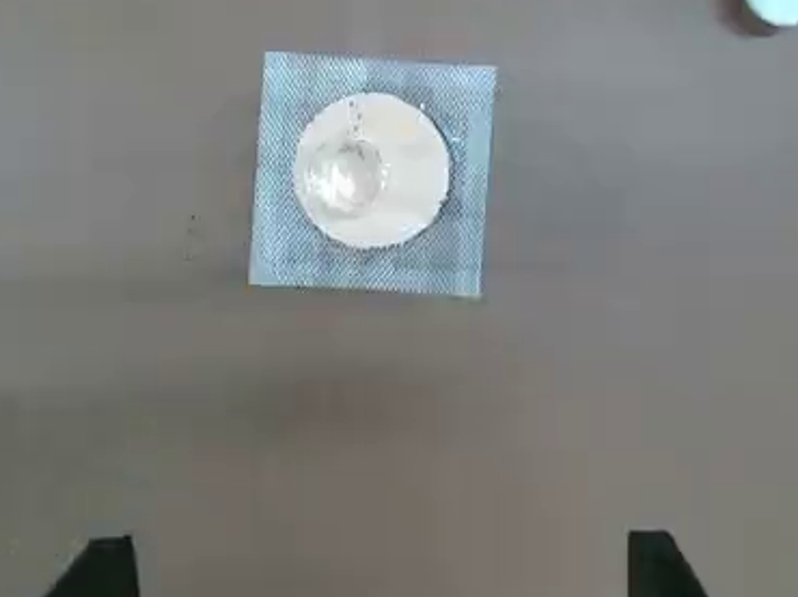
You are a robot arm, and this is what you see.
Operator: Looking down the gripper's axis, how far ahead of the tips is the round beige disc in centimeters? Roughly is fine.
Robot: In the pointing direction, the distance still to close between the jaws and the round beige disc is 30 cm.
Operator: For alignment with the gauze square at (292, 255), how should the TCP move across and up or down in its own frame in centimeters? Roughly is fine.
Robot: Depth aside, aligning with the gauze square needs a move of 7 cm left and 1 cm up.
Operator: which way to nudge the arm for the round beige disc, left or right
Robot: The round beige disc lies to the gripper's left.
Operator: how far do the fingers have to go forward to get to the gauze square
In centimeters, please. Roughly is fine.
Robot: Only counting the approach direction, the gauze square is forward of the fingertip plane by 30 cm.
Operator: Up or down, and how much, to bring the fingers in line with the round beige disc in the wrist camera picture in centimeters? Roughly is fine.
Robot: From the hand camera's perspective, the round beige disc is offset from the gripper centerline by 7 cm up.
